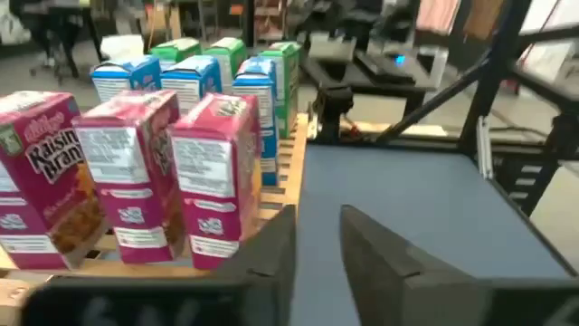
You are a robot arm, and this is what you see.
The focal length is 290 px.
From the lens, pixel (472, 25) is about 443 cm away.
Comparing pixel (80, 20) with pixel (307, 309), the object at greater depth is pixel (80, 20).
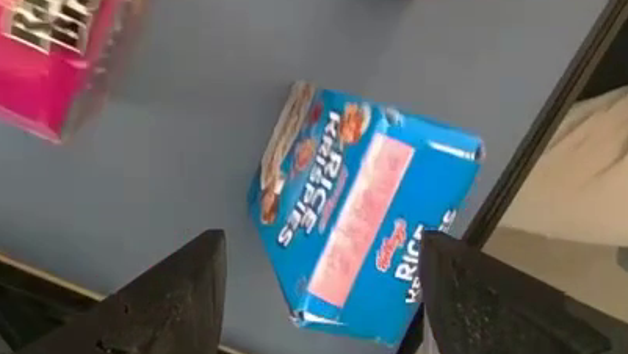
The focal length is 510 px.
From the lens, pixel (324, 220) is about 17 cm away.
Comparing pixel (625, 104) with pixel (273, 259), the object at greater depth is pixel (625, 104).
